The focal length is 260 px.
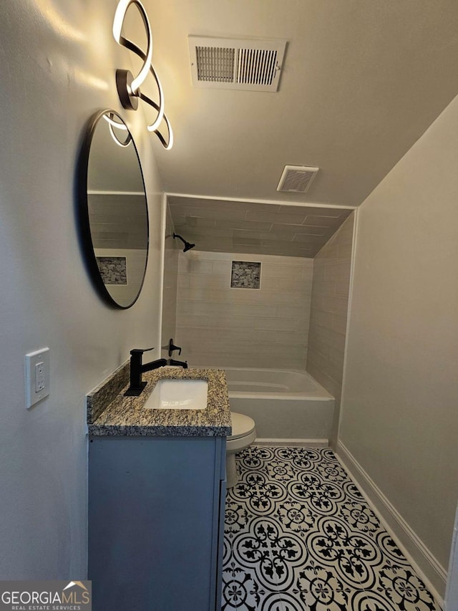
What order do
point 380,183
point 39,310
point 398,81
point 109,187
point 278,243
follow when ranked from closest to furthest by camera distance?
point 39,310, point 109,187, point 398,81, point 380,183, point 278,243

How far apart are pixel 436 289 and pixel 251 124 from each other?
1338mm

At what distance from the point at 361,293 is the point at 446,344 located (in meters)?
0.84

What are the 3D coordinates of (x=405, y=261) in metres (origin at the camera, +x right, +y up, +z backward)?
(1.05, 0.26, -1.53)

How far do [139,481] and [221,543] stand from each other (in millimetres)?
373

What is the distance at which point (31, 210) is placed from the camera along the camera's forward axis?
1.88ft

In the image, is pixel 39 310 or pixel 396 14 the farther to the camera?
pixel 396 14

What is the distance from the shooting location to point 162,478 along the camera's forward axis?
2.96ft

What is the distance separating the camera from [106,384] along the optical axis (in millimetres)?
981

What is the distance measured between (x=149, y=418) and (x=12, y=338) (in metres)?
0.53

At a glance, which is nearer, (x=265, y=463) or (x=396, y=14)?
(x=396, y=14)

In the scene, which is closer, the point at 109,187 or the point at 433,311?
the point at 109,187

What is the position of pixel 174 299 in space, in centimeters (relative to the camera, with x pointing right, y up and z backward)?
(-60, 6, -282)

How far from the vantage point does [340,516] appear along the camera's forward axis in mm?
1597

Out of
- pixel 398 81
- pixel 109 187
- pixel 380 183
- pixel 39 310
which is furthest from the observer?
pixel 380 183

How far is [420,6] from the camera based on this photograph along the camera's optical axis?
3.11ft

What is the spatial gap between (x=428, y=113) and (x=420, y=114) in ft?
0.12

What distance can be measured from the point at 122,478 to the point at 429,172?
80.1 inches

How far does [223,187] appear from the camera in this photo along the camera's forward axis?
6.67ft

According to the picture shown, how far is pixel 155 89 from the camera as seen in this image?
133 centimetres

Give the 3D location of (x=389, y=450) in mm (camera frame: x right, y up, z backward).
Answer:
(990, -895, -1577)

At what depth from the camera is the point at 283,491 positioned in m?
1.77

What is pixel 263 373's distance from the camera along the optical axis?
313 centimetres
